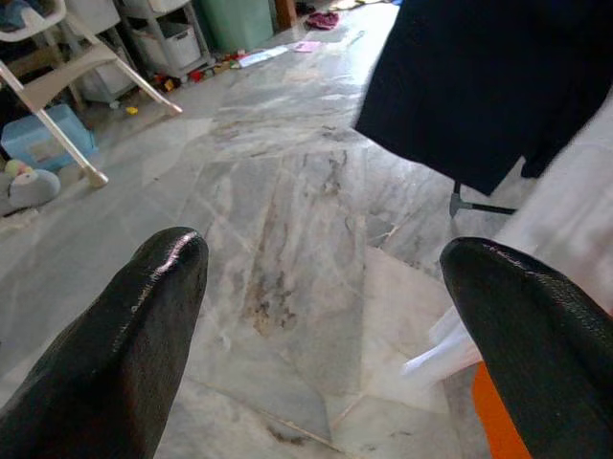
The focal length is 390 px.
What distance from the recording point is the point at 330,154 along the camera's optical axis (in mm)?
1333

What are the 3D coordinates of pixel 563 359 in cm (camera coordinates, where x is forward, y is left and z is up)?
(6.3, -4.1, -2.1)

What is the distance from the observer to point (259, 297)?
0.973 metres

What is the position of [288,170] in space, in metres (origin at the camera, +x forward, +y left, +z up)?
(1.307, 0.070, 0.199)

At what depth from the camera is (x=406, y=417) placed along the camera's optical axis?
2.451 ft

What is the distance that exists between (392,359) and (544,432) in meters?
0.803

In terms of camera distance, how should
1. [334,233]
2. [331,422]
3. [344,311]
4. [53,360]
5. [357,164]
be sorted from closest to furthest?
1. [53,360]
2. [331,422]
3. [344,311]
4. [334,233]
5. [357,164]

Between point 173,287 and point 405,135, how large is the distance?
0.335 m

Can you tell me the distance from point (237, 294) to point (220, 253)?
155 mm

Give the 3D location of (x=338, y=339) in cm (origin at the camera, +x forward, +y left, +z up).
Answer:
(86.8, -6.5, -24.6)

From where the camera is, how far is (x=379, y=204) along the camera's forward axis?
1131mm

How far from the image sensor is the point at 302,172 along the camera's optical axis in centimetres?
128.8

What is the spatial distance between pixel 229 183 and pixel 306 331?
628 millimetres

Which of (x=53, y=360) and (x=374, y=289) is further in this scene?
(x=374, y=289)

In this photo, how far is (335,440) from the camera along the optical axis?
0.738 meters

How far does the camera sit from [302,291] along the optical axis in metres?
0.967

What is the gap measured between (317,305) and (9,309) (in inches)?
33.86

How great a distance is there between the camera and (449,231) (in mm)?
1022

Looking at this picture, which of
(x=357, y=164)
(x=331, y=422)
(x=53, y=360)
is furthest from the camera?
(x=357, y=164)

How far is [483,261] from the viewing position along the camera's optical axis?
3.35 inches

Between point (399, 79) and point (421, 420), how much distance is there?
649mm

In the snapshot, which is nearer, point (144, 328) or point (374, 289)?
point (144, 328)

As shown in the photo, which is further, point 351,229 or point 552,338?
point 351,229
